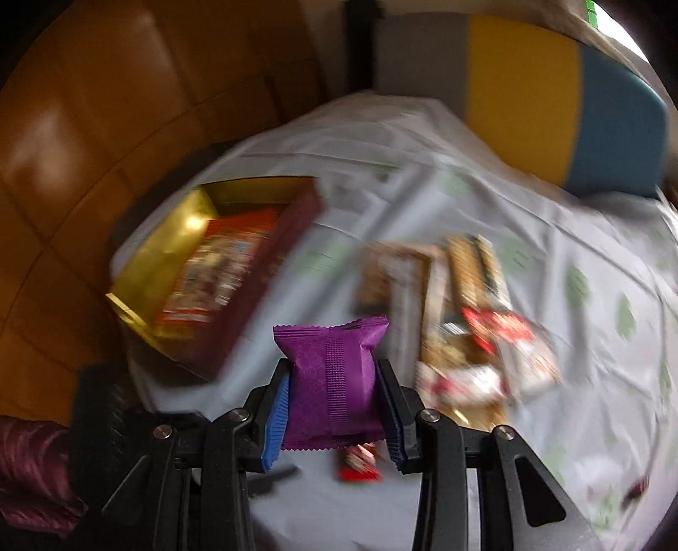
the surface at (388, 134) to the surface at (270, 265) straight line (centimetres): 38.2
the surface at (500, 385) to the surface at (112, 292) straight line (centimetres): 46.0
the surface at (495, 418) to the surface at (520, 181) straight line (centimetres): 73.4
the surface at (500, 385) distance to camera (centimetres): 14.5
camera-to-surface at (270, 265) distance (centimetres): 27.7
